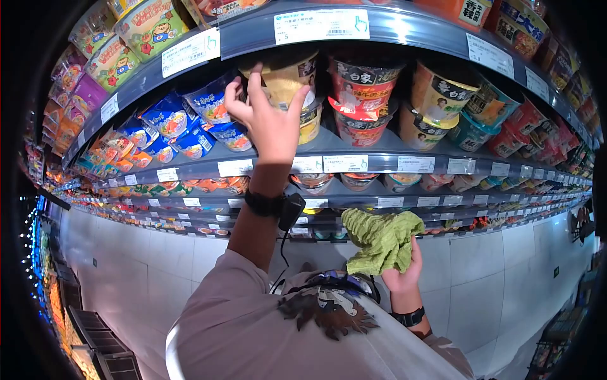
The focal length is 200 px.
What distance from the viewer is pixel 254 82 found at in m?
0.216

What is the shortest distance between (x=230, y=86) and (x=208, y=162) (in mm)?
290

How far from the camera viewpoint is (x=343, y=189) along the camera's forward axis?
66.4 centimetres

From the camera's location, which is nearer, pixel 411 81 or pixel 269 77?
pixel 269 77

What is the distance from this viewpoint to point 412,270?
33.5cm

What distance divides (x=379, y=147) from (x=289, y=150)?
8.36 inches

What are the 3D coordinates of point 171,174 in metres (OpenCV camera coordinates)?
(-0.416, -0.053, 0.461)

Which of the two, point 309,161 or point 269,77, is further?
point 309,161

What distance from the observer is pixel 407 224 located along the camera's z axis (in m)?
0.345

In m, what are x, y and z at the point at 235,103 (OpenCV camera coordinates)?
(-0.110, -0.126, 0.240)

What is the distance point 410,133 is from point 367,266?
28.5 cm

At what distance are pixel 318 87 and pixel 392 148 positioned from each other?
0.668 feet

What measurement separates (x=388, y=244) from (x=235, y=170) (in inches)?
14.77

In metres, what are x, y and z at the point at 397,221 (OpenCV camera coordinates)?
(0.160, 0.053, 0.338)

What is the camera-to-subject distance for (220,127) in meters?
0.340

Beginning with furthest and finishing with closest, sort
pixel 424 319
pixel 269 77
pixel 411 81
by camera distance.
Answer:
1. pixel 424 319
2. pixel 411 81
3. pixel 269 77

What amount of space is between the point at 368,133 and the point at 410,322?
1.361ft

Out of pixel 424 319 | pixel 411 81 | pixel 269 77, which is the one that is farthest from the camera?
pixel 424 319

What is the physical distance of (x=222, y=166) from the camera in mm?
436

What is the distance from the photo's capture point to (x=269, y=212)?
32.5 centimetres

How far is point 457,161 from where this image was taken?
0.375 m

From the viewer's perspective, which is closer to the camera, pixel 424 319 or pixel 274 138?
pixel 274 138

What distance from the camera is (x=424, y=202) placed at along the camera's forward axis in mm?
632
